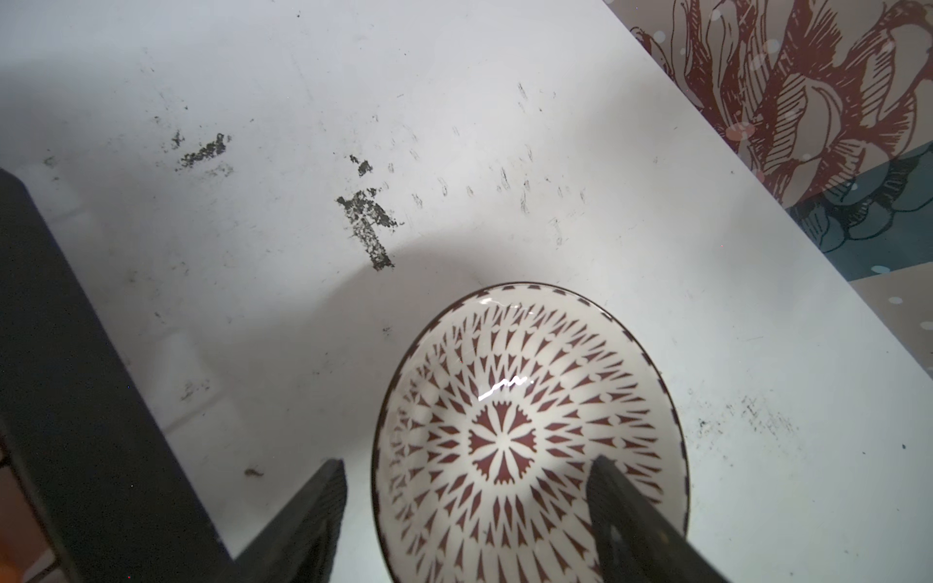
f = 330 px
how far do the fingers have to go forward to get to the bowl at pixel (504, 403)
Reply in plain English.

Estimated 5.6 cm.

Which direction and how far sideways to align the fingertips with the bowl at pixel (504, 403)? Reply in plain English.

Just about 2.1 cm to the right.

